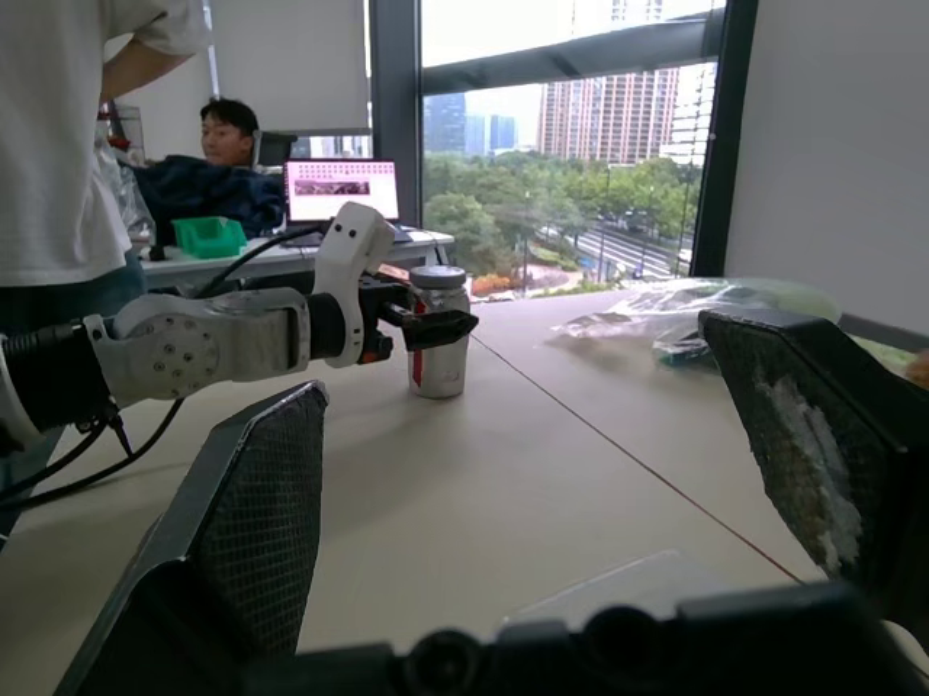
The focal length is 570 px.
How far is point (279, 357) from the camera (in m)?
0.368
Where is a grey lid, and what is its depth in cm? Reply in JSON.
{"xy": [424, 276], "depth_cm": 46.6}
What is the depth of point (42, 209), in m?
0.931
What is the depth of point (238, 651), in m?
0.065
